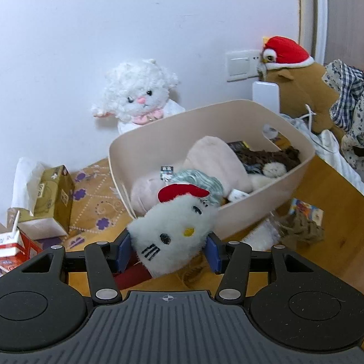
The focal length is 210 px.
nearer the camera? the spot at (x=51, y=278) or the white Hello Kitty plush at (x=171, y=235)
Closer: the spot at (x=51, y=278)

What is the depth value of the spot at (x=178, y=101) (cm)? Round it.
Estimated at 50 cm.

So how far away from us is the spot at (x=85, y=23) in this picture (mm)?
272 mm from the camera.

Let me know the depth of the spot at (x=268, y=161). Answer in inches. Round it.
About 13 in.

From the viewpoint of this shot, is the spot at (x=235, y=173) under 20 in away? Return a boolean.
True

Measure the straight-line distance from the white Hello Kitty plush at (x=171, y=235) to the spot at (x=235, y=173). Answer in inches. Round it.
They're about 8 in apart.

